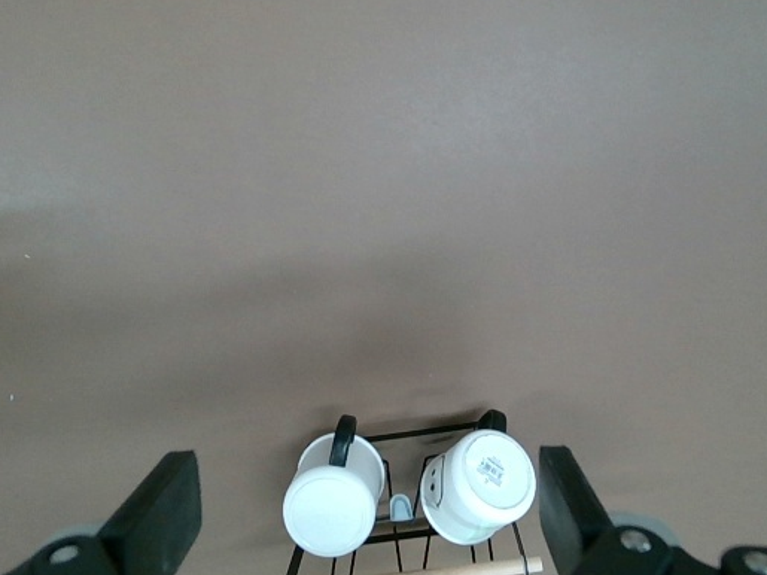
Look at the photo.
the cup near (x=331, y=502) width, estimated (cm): 8.0
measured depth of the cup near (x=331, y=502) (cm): 52.4
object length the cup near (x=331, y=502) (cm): 11.6
